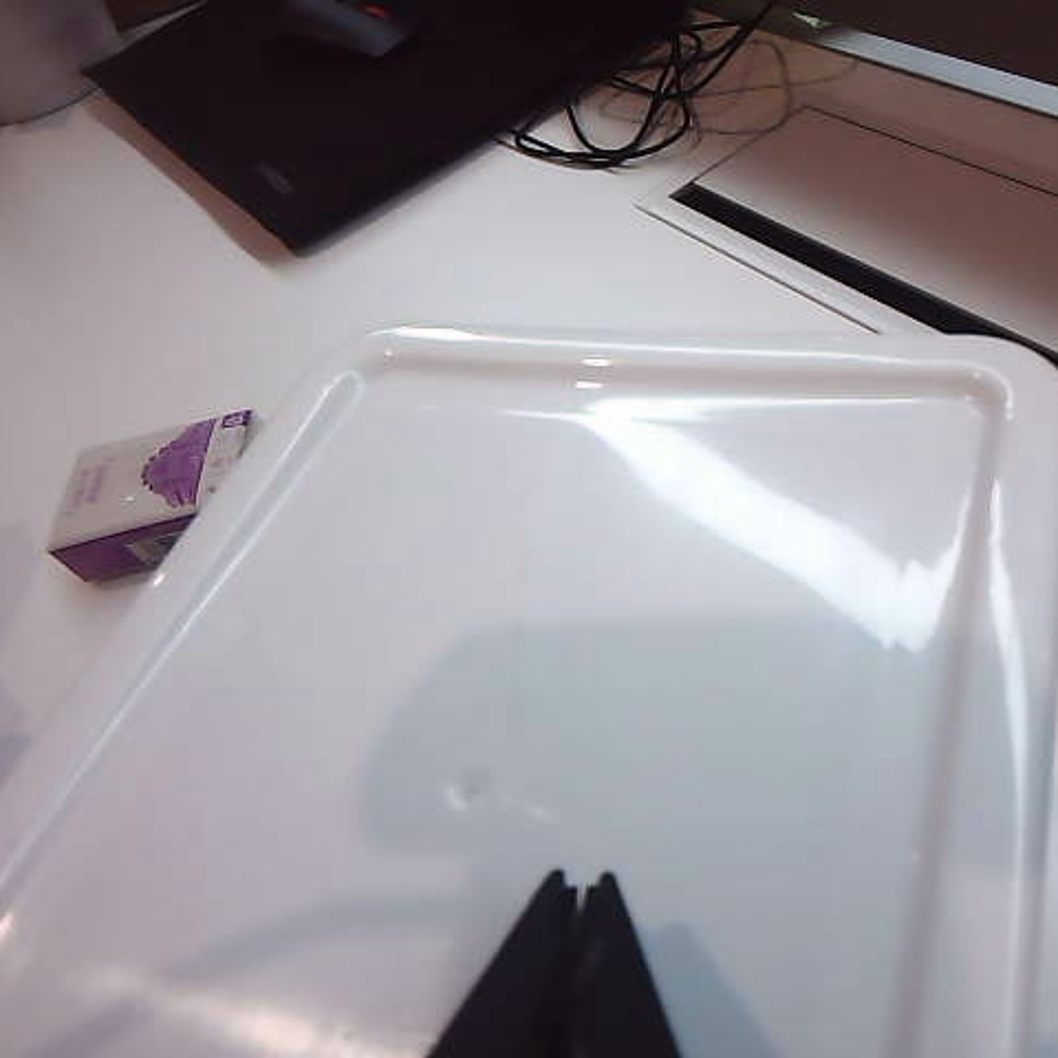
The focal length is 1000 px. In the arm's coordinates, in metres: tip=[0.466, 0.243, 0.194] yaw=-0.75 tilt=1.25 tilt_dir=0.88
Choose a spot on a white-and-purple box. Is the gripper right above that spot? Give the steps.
White-and-purple box: pixel (133, 494)
Where the gripper would land: below the image
Gap right in the image ≈ -0.234 m
Gap up in the image ≈ 0.218 m
Image right, in the arm's axes = (cos(yaw), sin(yaw)) = (cos(-0.75), sin(-0.75)) = (0.732, -0.682)
Image up, in the arm's axes = (-sin(yaw), cos(yaw)) = (0.682, 0.732)
Move = gap right × image right + gap up × image up = -0.234 × (0.732, -0.682) + 0.218 × (0.682, 0.732) = (-0.023, 0.319) m
Target = tip + move = (0.466, 0.243) + (-0.023, 0.319) = (0.443, 0.562) m
Length of the move = √((-0.023)² + 0.319²) = 0.320 m
Lined up (within 0.02 m)? 0.320 ≥ 0.02, so no
